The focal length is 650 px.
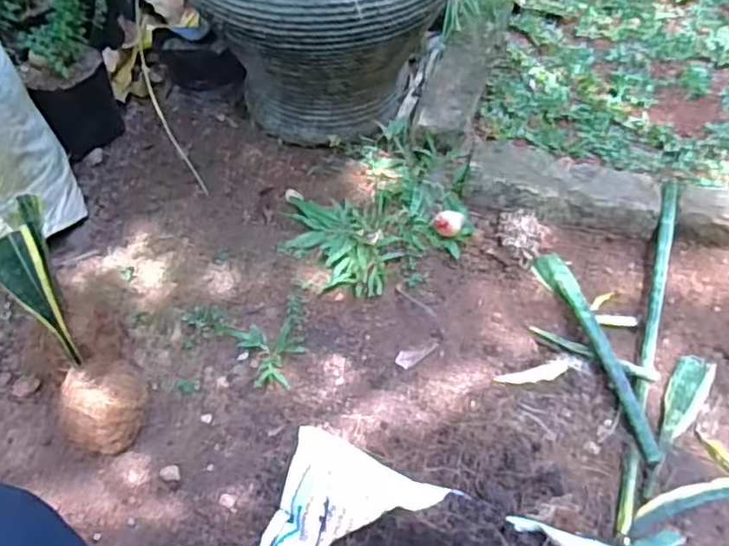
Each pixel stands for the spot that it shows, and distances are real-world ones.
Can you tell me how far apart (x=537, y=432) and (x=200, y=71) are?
2.682 feet

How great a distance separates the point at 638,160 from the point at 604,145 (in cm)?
5.5

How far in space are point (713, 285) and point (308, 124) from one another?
24.52 inches

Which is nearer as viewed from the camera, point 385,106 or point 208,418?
point 208,418

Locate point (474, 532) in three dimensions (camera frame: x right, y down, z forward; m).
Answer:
(0.114, 0.271, 0.678)

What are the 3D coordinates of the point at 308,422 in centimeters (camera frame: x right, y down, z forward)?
(-7.0, 18.6, 79.9)

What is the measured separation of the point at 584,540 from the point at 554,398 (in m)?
0.176

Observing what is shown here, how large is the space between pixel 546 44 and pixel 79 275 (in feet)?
2.841

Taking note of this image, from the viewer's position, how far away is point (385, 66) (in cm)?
91.7

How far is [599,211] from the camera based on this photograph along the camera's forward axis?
91.7 centimetres

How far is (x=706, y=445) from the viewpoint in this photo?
0.781 meters

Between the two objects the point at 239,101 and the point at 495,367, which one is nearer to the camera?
the point at 495,367

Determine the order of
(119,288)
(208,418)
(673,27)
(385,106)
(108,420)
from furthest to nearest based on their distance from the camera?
(673,27) → (385,106) → (119,288) → (208,418) → (108,420)

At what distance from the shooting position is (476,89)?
1038 millimetres

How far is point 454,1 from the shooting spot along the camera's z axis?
1.122m

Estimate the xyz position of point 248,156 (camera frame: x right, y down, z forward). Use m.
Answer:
(-0.189, -0.189, 1.052)

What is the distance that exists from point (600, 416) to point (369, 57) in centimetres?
54.7

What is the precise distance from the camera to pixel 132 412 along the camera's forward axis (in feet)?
2.437

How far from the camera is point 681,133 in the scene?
102.5 centimetres

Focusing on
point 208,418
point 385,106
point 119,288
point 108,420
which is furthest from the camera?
point 385,106

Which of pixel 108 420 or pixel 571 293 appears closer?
pixel 108 420

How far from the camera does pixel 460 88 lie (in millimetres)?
1032

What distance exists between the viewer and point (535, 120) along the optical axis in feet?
3.388
